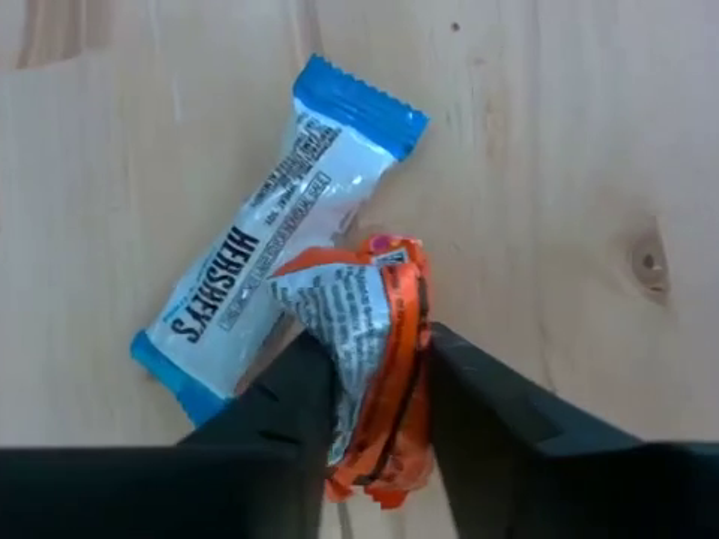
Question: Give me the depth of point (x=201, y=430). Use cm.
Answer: 6.3 cm.

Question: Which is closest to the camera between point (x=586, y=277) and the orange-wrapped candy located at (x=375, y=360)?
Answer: The orange-wrapped candy located at (x=375, y=360).

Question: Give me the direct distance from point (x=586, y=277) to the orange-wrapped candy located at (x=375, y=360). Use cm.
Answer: 6.3 cm.

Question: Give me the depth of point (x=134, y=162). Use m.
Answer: 0.134 m.

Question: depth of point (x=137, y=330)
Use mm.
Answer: 130 mm.

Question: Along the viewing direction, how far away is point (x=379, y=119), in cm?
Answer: 11.4 cm.

